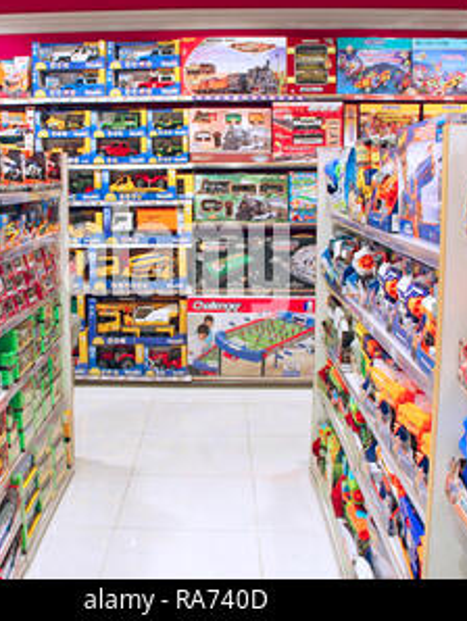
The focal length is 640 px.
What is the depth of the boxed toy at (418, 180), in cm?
200.2
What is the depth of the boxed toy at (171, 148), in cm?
561.3
